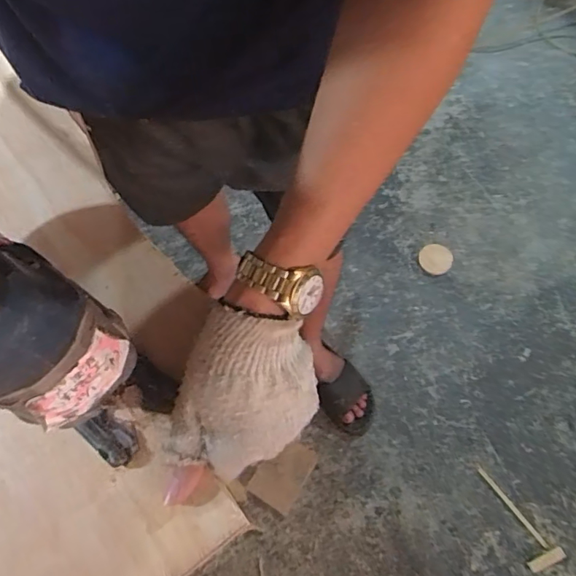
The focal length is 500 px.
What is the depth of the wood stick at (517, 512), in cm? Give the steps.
Endpoints: (477, 467), (547, 548)
Actual size ≈ 22.2 cm
Apparent size = sqrt((547 - 477)^2 + (548 - 467)^2) = 107 px
Distance = focal length * actual size / apparent size = 500 * 22.2 / 107 = 103.7 cm
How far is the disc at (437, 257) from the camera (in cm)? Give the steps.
Endpoints: (417, 259), (453, 259)
Actual size ≈ 9.3 cm
Apparent size = 453 - 417 = 36 px
Distance = focal length * actual size / apparent size = 500 * 9.3 / 36 = 129.2 cm
